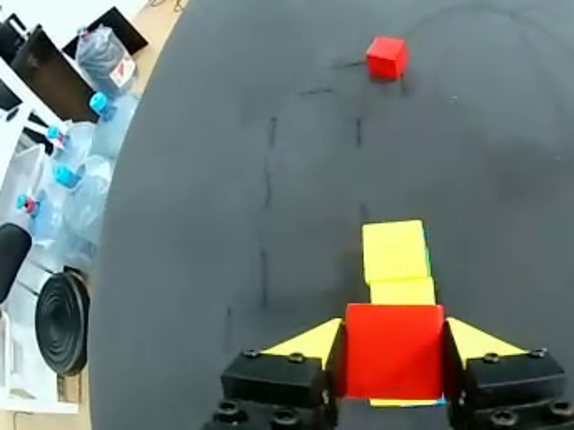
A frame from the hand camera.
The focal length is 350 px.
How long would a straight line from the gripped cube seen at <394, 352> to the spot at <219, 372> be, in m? Around 0.213 meters.
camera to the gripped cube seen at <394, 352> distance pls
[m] It's roughly 0.097 meters from the lens.
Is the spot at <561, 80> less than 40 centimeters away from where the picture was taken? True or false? True.
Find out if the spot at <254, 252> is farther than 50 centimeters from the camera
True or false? False.
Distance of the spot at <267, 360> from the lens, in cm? Roughly 8.4 centimeters.
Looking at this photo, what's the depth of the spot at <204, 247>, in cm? 31.6 centimeters or so.
